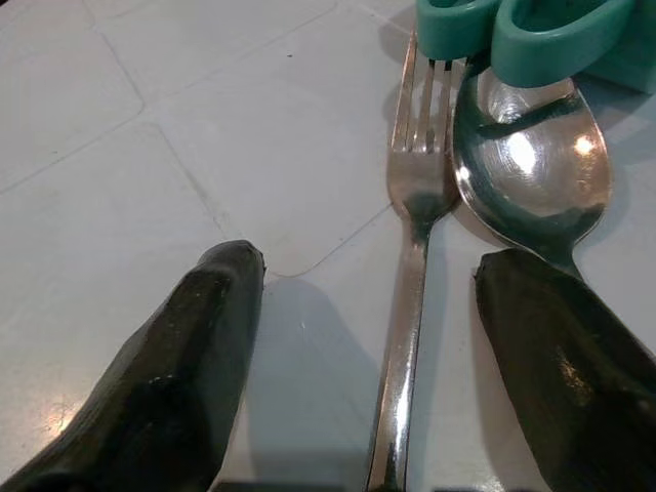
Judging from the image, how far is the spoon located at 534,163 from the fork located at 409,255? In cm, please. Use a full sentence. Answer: The Euclidean distance from the spoon located at 534,163 to the fork located at 409,255 measures 4.0 cm.
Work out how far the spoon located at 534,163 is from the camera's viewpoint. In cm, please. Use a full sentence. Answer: Measured from the camera, the spoon located at 534,163 is 10.7 cm away.
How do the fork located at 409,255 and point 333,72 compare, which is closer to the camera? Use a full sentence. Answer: In the comparison between the fork located at 409,255 and point 333,72, the closer to the camera is the fork located at 409,255.
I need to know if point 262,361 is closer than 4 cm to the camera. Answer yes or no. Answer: no
